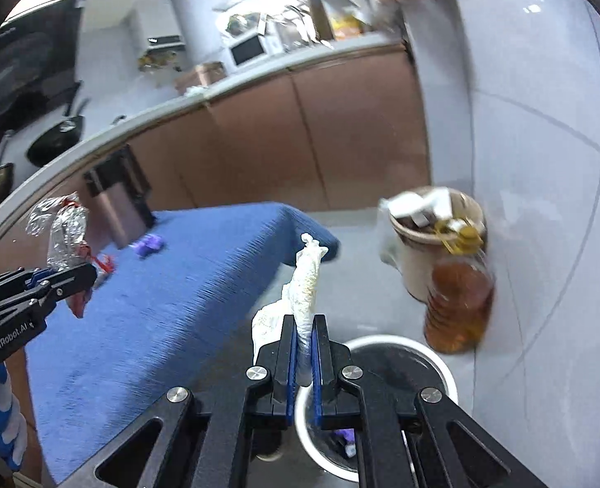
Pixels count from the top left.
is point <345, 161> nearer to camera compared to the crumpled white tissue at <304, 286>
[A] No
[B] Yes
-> A
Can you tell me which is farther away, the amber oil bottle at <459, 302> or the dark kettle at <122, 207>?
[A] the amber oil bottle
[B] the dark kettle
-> B
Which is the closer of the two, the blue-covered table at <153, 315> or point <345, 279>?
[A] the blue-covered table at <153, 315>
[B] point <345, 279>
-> A
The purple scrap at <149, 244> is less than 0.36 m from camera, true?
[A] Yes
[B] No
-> B
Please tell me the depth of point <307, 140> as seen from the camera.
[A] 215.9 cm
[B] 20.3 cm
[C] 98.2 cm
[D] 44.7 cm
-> C
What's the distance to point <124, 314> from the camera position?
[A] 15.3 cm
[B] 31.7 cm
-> B
